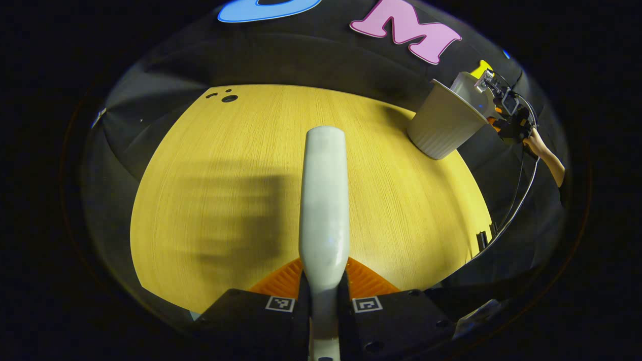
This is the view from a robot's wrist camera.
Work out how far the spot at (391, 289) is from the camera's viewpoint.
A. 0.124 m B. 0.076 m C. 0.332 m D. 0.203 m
B.
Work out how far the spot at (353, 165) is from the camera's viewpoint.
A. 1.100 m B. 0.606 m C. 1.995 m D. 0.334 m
D.
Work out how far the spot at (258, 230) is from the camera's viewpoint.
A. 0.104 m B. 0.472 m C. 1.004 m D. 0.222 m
D.
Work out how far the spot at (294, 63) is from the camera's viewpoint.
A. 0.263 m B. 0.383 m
B.
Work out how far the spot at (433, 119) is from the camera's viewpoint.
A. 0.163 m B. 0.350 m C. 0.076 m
B.
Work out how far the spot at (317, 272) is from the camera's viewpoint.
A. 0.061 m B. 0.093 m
B.
